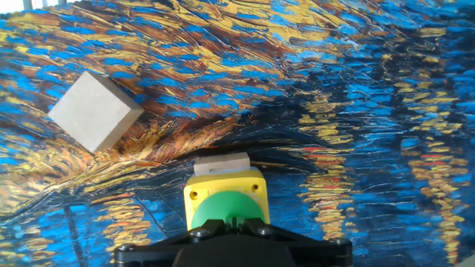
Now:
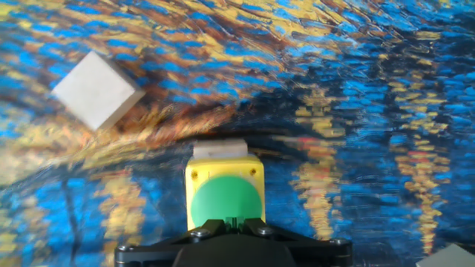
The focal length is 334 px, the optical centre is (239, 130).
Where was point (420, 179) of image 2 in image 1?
[437, 183]
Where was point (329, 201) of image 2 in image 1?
[342, 213]
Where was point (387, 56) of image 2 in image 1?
[390, 56]
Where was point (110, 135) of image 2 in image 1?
[110, 156]
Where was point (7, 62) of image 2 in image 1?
[5, 88]
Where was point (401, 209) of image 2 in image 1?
[419, 217]
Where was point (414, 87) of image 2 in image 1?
[422, 87]
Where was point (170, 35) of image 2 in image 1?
[166, 49]
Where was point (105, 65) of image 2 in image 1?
[99, 84]
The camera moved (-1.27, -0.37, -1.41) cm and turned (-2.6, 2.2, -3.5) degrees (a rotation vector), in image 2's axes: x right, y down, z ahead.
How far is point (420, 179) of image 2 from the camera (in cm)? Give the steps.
In image 1: (437, 183)
Lens distortion: small
Corrected for the turn = (437, 183) rotated by (2.6, -2.2, 3.5) degrees = (416, 178)
Shift in x = 416 - 420 = -4 px, too small to triangulate
Estimated depth ~ 43.9 cm
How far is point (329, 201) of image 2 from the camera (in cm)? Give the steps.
In image 1: (342, 213)
Lens distortion: small
Corrected for the turn = (342, 213) rotated by (2.6, -2.2, 3.5) degrees = (322, 202)
Shift in x = 322 - 329 = -7 px, too small to triangulate
Estimated depth ~ 43.3 cm
